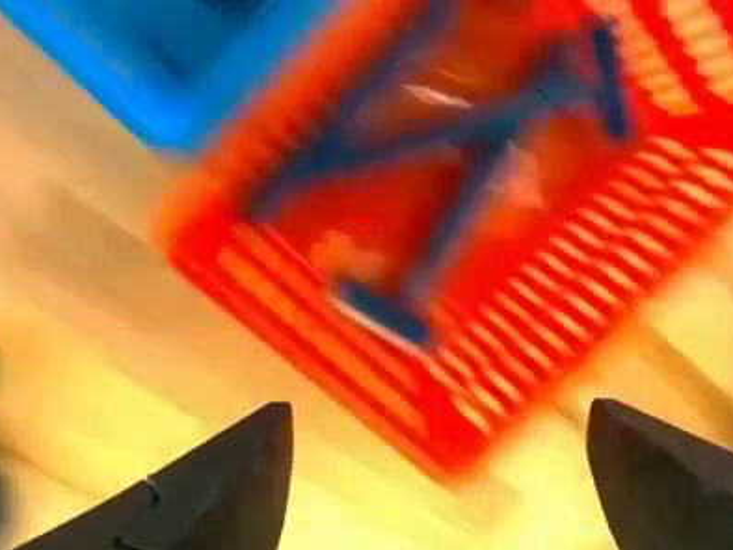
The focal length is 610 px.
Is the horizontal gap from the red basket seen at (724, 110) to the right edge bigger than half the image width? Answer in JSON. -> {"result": "no"}
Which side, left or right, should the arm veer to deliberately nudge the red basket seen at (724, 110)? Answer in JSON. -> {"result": "right"}
